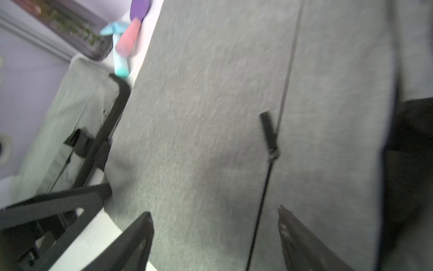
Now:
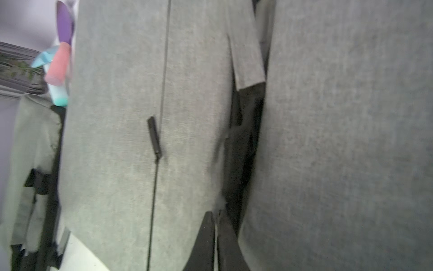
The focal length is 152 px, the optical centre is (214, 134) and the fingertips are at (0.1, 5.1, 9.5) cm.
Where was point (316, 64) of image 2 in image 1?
out of view
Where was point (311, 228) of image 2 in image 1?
out of view
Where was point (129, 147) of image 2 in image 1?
[227, 139]
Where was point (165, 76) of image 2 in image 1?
[290, 73]
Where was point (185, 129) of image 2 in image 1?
[313, 132]
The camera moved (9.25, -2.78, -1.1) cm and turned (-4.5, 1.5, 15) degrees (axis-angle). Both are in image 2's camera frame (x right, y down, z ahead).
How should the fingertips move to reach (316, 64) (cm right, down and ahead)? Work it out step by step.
Match in image 1: out of view, so can't triangulate
Depth by eye ~ 7.6 cm
Right of the camera ~ 5.1 cm
Down from the camera ~ -3.2 cm
Offset = (right, down, depth) - fingertips = (5.1, -3.2, 7.6) - (0.1, 5.1, 9.5) = (5.0, -8.3, -1.9) cm
If I closed now, would that point be between the fingertips? no
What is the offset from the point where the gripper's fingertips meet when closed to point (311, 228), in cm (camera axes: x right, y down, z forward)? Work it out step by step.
Match in image 1: out of view, so can't triangulate
Depth by eye ~ 7.8 cm
Right of the camera ~ 5.0 cm
Down from the camera ~ 4.5 cm
Offset = (right, down, depth) - fingertips = (5.0, 4.5, 7.8) - (0.1, 5.1, 9.5) = (4.9, -0.6, -1.7) cm
If I closed now, would that point be between the fingertips? maybe
